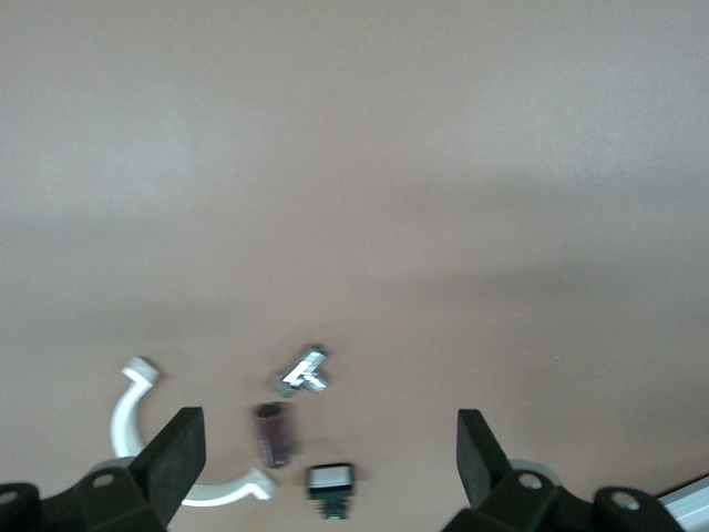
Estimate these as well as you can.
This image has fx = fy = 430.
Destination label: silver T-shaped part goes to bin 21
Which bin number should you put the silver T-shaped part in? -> It should go in bin 21.
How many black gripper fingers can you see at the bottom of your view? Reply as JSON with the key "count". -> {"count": 2}
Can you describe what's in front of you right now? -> I'm looking at a plain, beige-grey surface that is mostly empty. A few small items lie near the lower left: a white curved piece, a shiny silver T-shaped part, a dark brownish cylinder and a dark part with a whitish top. My two black gripper fingers show along the bottom edge.
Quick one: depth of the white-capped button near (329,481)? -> about 447 mm
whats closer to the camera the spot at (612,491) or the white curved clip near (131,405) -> the spot at (612,491)
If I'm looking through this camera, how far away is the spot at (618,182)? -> about 414 mm
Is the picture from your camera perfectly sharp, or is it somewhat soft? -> The picture is somewhat soft, with the small objects looking slightly blurry.
